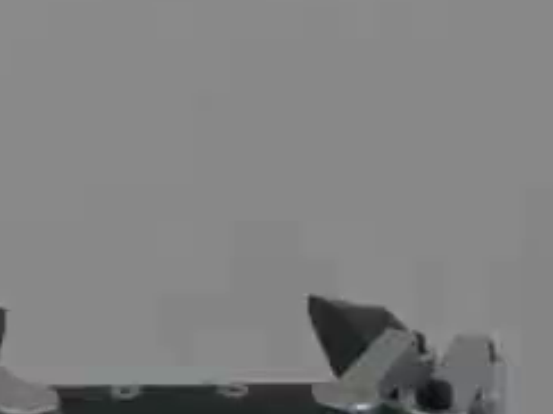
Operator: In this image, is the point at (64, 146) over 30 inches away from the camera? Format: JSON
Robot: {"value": false}
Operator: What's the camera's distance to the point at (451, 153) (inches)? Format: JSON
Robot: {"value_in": 20.1}
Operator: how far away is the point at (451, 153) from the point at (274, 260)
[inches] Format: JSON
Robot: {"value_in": 5.3}
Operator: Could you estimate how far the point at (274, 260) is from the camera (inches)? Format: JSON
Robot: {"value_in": 20.6}
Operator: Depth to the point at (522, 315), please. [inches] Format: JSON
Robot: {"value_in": 19.5}
